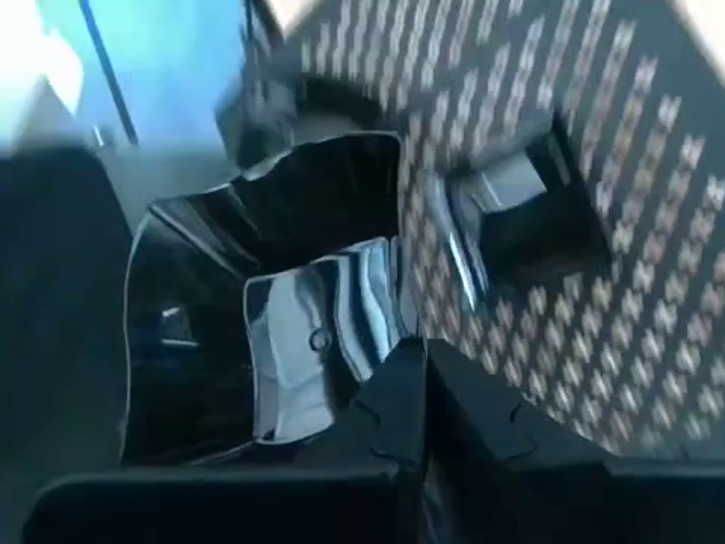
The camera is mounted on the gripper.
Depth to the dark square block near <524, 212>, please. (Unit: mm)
Approx. 186 millimetres.
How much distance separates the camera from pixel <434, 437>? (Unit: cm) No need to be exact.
Approx. 9 centimetres.
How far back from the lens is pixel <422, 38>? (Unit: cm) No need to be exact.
Approx. 22 centimetres.
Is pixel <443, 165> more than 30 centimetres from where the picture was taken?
Nope.
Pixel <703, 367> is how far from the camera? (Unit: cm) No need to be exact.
Approx. 16 centimetres.
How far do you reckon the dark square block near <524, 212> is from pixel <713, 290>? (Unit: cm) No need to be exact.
Approx. 7 centimetres.
